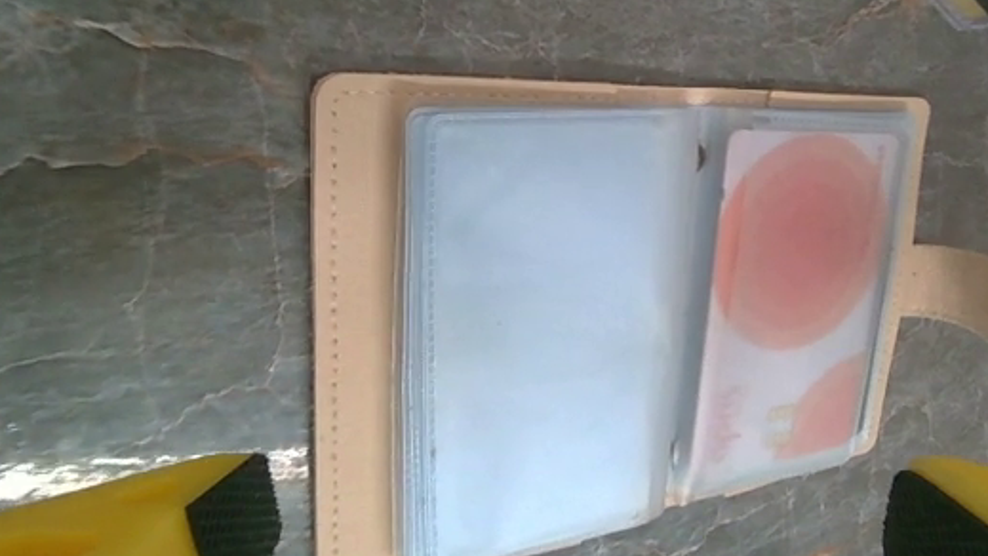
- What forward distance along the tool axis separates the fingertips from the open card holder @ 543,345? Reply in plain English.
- Along the gripper's pointing direction, the open card holder @ 543,345 lies ahead of the fingertips by 2.3 in.
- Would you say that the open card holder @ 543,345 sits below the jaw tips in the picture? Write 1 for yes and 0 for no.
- 0.
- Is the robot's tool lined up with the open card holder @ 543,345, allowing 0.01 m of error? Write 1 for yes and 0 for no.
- 0
